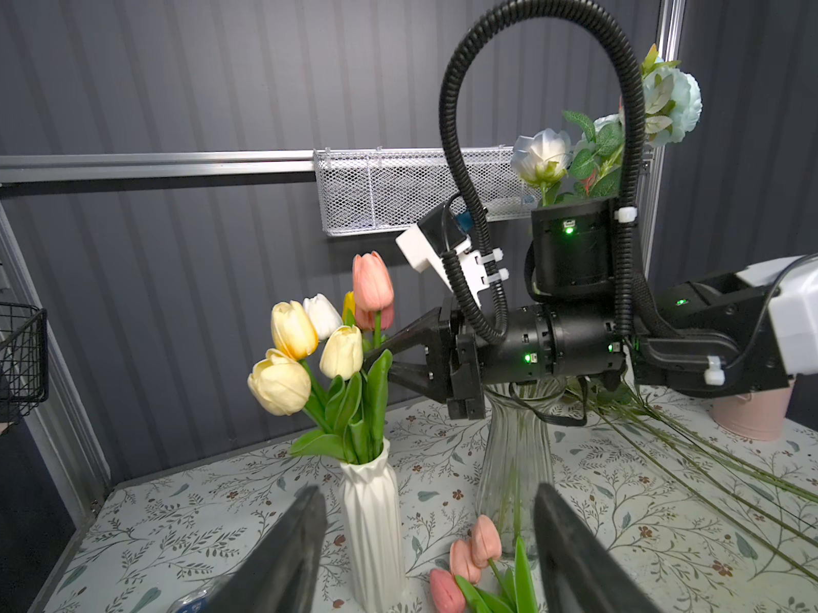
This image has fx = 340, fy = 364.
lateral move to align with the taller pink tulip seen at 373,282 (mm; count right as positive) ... -45
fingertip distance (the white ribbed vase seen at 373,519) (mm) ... 288
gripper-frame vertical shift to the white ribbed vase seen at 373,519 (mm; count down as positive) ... 240
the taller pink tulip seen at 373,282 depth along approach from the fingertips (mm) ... 212
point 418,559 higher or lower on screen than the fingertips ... lower
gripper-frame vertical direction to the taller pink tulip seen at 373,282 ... down
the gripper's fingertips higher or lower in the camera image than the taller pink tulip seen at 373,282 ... lower
